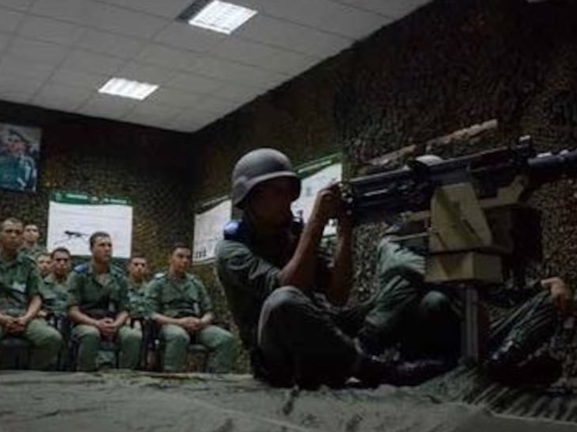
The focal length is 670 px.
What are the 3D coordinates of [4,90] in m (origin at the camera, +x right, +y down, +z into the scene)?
(-2.89, -1.28, 6.92)

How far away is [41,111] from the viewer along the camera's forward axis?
747 cm

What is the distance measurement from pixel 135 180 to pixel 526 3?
202 inches

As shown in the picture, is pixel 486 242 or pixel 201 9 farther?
pixel 201 9

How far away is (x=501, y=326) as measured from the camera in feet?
7.52

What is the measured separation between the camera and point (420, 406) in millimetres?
1499

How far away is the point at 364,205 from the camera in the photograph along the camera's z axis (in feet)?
8.04

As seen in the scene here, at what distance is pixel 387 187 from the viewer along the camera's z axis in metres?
2.38

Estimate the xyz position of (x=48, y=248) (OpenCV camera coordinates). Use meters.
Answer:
(-2.58, 0.35, 7.37)

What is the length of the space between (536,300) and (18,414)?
1626 mm

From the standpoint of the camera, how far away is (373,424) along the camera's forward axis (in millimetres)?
1245

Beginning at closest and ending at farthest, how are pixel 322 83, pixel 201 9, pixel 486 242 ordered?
pixel 486 242, pixel 201 9, pixel 322 83

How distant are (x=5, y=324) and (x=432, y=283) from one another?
327 centimetres

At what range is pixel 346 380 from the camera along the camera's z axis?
2.23 m

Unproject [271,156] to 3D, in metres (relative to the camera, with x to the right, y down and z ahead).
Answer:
(-0.06, -0.22, 2.49)

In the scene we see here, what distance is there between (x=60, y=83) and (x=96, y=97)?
1.51 ft

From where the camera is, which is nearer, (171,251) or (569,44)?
(569,44)

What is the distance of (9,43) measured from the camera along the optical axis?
573 centimetres

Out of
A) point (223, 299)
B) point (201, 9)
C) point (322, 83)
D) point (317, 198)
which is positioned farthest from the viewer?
point (223, 299)

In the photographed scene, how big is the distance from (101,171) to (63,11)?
2.88 m

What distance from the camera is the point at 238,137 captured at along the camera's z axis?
7.30m

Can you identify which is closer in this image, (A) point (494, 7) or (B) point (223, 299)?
(A) point (494, 7)

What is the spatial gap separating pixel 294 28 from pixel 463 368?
3.87m
